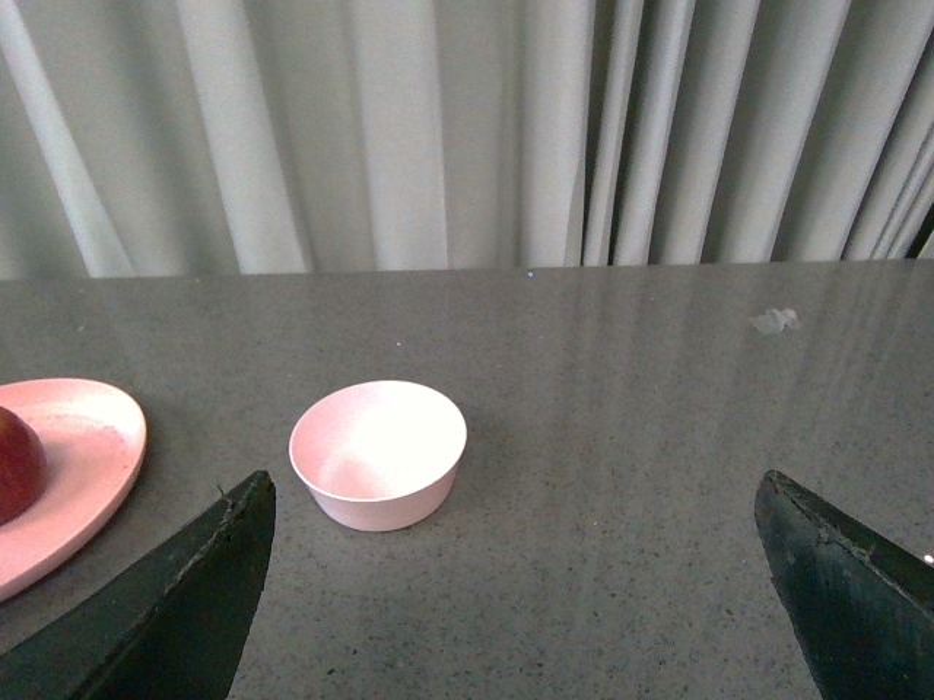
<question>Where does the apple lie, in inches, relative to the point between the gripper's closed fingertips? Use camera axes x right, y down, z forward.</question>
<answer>(-12.0, 1.5, 11.1)</answer>
